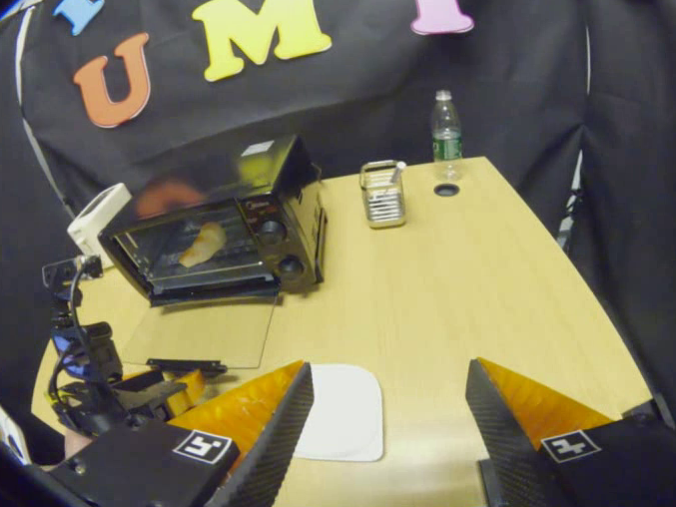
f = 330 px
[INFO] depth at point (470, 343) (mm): 350
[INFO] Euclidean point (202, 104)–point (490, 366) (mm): 929
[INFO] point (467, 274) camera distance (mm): 437
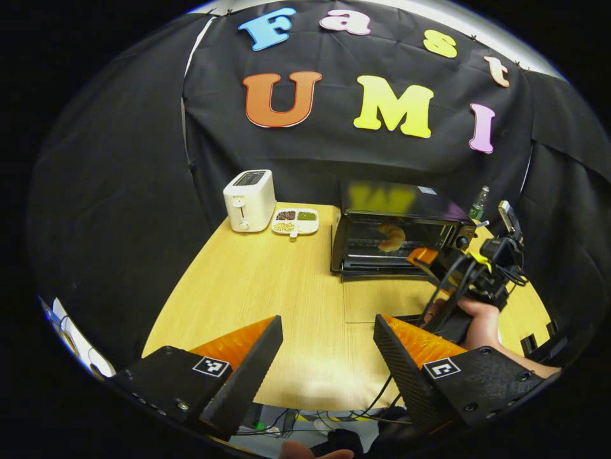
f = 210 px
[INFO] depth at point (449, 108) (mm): 551
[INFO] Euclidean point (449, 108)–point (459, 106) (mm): 61
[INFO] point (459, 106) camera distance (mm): 530
